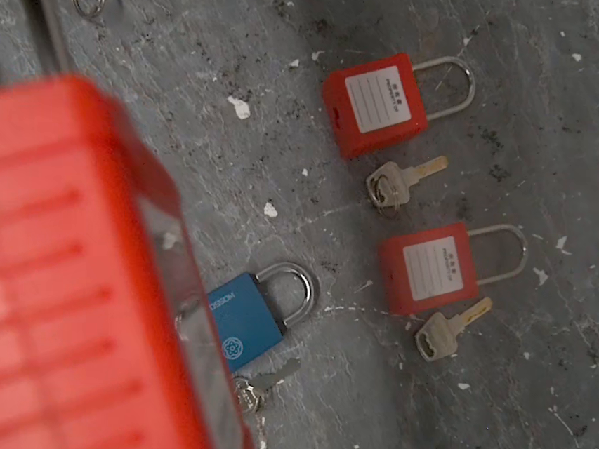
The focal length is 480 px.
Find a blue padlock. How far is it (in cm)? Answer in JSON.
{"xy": [250, 332], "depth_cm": 23.3}
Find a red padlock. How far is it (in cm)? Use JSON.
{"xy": [371, 95], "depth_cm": 24.5}
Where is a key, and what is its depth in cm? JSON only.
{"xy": [437, 337], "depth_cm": 27.0}
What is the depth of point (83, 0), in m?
0.231
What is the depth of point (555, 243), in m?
0.294
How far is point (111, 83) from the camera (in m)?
0.234
